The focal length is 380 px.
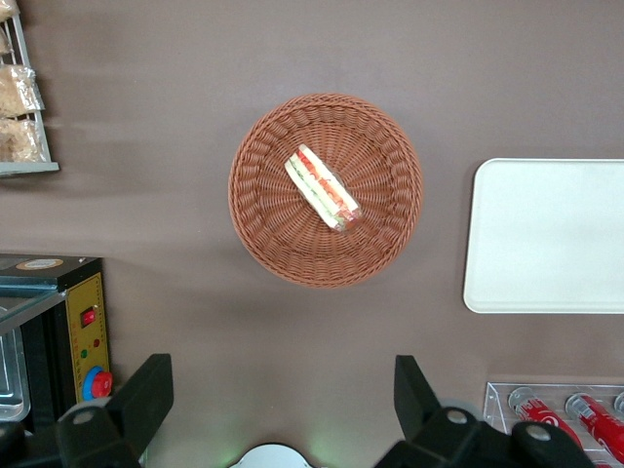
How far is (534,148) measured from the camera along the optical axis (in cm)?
61.0

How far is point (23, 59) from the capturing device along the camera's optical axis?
576 mm

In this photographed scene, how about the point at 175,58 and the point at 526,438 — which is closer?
the point at 526,438

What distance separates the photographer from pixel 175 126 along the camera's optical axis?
606 millimetres

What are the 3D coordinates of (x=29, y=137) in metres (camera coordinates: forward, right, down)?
(0.578, -0.438, -0.156)

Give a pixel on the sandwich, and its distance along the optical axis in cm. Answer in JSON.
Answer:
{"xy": [322, 188], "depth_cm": 52.8}

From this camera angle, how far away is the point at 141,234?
2.109 feet

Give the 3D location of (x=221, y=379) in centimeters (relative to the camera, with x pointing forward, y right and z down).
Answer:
(70.0, -17.2, 26.1)

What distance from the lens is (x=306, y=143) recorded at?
59.7 centimetres

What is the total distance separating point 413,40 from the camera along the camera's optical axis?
57.8cm

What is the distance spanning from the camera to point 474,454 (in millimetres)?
95

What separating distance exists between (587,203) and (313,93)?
19.21 inches

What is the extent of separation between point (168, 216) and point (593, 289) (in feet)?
2.447

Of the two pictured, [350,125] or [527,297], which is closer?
[350,125]

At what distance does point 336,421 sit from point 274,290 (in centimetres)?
28.7

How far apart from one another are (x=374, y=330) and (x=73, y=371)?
0.489m

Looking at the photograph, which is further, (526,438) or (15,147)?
(15,147)

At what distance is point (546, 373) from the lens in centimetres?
69.5
